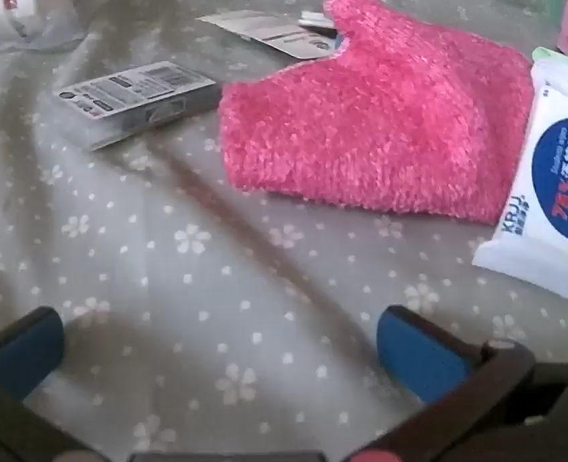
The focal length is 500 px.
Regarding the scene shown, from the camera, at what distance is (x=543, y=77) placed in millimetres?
204

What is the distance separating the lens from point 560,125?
0.615 feet

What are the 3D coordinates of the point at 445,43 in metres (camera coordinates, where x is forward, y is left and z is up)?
(0.186, -0.067, 0.074)

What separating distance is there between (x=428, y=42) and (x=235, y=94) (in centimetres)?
8.6

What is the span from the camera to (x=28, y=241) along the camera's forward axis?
169mm

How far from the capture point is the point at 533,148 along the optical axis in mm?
183

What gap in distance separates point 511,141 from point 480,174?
26 millimetres

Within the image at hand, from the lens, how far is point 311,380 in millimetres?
139

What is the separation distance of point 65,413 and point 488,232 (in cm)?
16.7

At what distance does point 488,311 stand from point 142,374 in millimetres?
115

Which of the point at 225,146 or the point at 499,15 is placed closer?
the point at 225,146

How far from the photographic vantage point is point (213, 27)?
35.7 centimetres

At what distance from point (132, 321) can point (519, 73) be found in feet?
0.636

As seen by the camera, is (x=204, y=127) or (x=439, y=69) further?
(x=204, y=127)

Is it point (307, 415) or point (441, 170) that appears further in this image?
point (441, 170)

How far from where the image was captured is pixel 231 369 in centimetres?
14.0

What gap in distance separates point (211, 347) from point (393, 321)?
0.175 ft

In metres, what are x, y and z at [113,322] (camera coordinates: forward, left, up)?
(0.149, 0.053, -0.029)

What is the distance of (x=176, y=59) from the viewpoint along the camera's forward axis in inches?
12.09

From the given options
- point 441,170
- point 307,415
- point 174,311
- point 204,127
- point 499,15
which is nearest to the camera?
point 307,415

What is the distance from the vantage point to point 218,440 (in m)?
0.124

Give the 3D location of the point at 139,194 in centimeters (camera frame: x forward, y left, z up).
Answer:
(19.0, 5.6, 1.4)

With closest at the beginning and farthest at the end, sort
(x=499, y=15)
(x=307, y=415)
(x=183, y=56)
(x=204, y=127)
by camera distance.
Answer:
(x=307, y=415)
(x=204, y=127)
(x=183, y=56)
(x=499, y=15)
